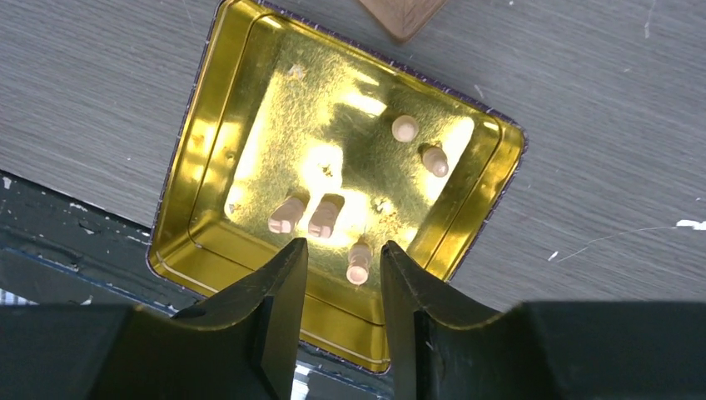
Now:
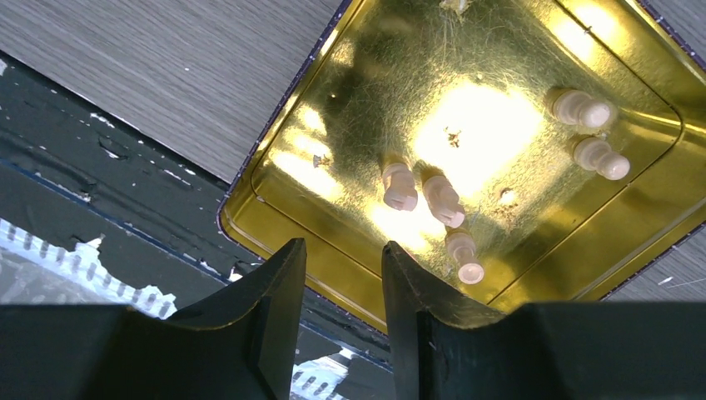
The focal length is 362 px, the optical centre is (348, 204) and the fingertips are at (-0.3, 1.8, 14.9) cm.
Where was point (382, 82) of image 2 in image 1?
[261, 140]
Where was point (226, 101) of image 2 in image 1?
[160, 176]
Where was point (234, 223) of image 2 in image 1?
[166, 264]
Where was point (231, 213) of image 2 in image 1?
[163, 258]
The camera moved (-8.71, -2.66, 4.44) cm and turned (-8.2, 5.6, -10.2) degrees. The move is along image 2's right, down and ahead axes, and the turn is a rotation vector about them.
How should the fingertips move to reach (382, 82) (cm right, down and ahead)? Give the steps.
In image 1: (261, 140)
Lens distortion: small
With the camera's turn undone = (261, 140) rotated by (8.2, -5.6, 10.2) degrees = (237, 63)
Shift in x = 237 - 382 = -145 px
Pixels from centre = 237 - 348 = -111 px
Depth = (focal length · move right - pixels from centre · move ahead) / shift = (362 · (-8.71) - (-111) · 4.44) / (-145) = (-3153.02 - (-492.84)) / (-145) = -2660.18 / (-145) = 18.3 cm
Right of the camera = (x - centre x) · depth / focal length = (382 - 348) · 18.3 / 362 = 1.7 cm
Down from the camera = (y - centre y) · depth / focal length = (82 - 204) · 18.3 / 362 = -6.2 cm
From the fingertips = (right, down, depth) - fingertips = (1.7, -6.2, 18.3) - (-0.3, 1.8, 14.9) = (2.0, -8.0, 3.4) cm
Would the fingertips close on that exact spot? no
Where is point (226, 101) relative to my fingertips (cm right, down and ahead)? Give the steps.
In image 1: (160, 176)
Lens distortion: small
With the camera's turn undone = (160, 176) rotated by (8.2, -5.6, 10.2) degrees = (120, 80)
Shift in x = 120 - 226 = -106 px
Pixels from centre = 120 - 348 = -228 px
Depth = (focal length · move right - pixels from centre · move ahead) / shift = (362 · (-8.71) - (-228) · 4.44) / (-106) = (-3153.02 - (-1012.32)) / (-106) = -2140.7 / (-106) = 20.2 cm
Right of the camera = (x - centre x) · depth / focal length = (226 - 348) · 20.2 / 362 = -6.8 cm
Down from the camera = (y - centre y) · depth / focal length = (101 - 204) · 20.2 / 362 = -5.7 cm
From the fingertips = (right, down, depth) - fingertips = (-6.8, -5.7, 20.2) - (-0.3, 1.8, 14.9) = (-6.5, -7.5, 5.3) cm
Would the fingertips close on that exact spot? no
